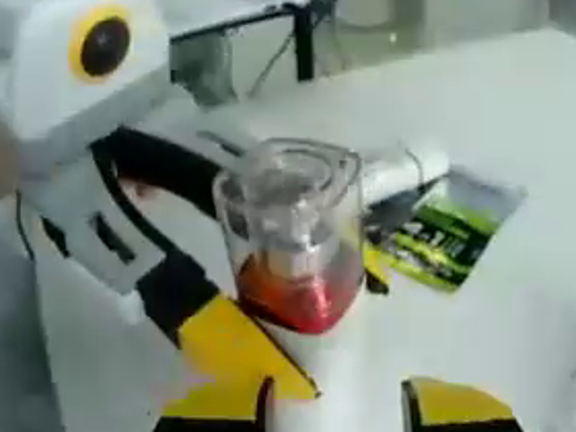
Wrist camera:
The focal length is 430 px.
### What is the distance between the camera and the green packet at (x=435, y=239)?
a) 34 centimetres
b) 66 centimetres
a)

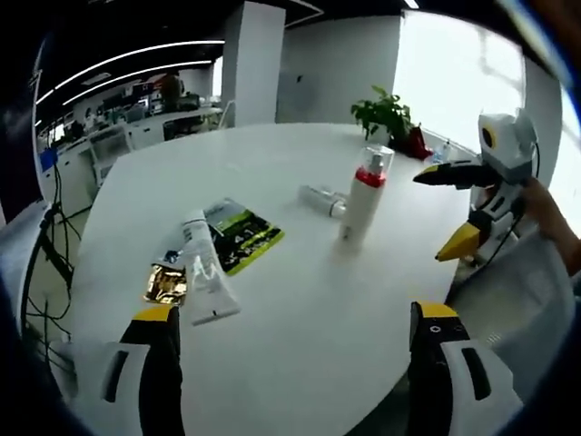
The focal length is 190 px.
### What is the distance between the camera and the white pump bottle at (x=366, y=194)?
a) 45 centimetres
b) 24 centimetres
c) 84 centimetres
b)

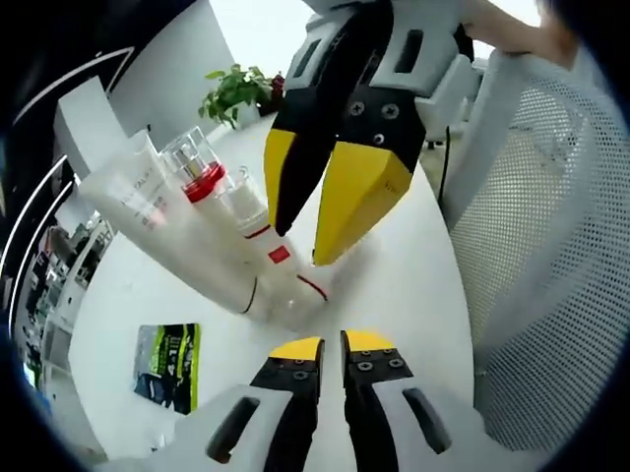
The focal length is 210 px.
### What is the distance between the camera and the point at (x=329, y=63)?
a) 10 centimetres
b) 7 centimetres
b)

